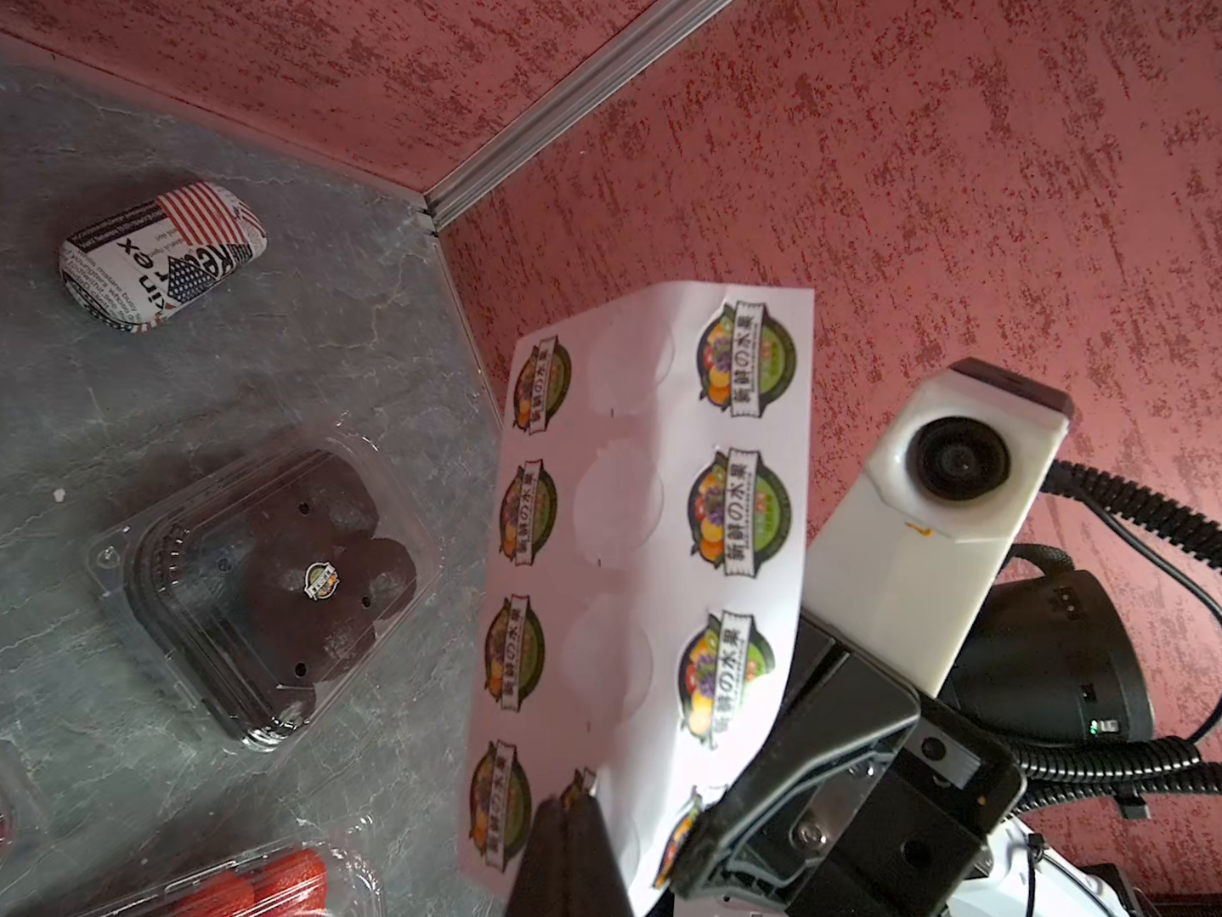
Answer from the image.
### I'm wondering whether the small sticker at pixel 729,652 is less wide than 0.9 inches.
Yes

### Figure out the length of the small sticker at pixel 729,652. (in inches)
I'd put the small sticker at pixel 729,652 at 0.7 inches.

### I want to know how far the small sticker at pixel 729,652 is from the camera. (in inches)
About 3.6 inches.

